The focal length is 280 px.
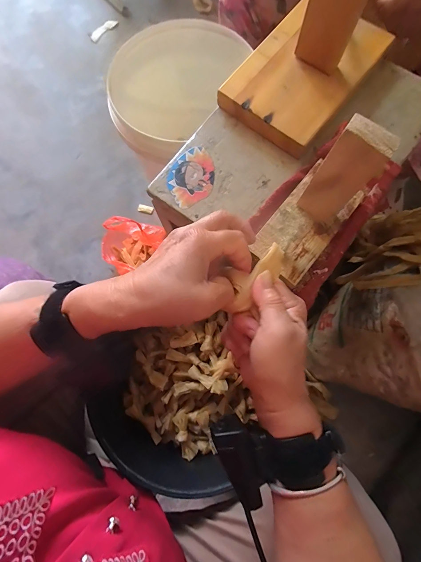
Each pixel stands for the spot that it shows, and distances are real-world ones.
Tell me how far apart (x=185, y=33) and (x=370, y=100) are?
1.310 ft

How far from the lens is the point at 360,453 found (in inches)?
24.22

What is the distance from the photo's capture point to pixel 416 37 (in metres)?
0.423

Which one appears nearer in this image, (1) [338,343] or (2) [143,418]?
(2) [143,418]

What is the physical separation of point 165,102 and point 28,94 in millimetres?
544

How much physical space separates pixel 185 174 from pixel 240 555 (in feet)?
1.428

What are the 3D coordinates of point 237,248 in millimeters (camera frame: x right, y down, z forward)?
(23, -27, 236)

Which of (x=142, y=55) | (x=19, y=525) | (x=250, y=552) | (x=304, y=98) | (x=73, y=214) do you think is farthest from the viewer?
(x=73, y=214)

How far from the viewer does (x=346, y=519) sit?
20.4cm

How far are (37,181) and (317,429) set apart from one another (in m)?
0.922

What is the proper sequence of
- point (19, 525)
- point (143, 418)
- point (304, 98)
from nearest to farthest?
point (19, 525)
point (304, 98)
point (143, 418)

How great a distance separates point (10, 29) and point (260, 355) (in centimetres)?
138.3

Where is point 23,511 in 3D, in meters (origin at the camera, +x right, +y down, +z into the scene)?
(-0.117, 0.145, 0.177)

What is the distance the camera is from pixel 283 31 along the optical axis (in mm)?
369

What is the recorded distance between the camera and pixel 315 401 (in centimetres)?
63.5

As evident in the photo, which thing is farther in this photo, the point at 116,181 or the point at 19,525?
the point at 116,181

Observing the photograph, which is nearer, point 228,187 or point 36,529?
point 36,529

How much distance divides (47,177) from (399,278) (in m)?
0.915

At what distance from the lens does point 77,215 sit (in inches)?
30.68

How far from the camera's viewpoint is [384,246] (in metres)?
0.545

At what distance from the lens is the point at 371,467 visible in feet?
1.985

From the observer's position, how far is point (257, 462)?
23.3 cm

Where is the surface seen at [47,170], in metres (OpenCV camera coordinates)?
(-0.476, -0.321, 0.821)
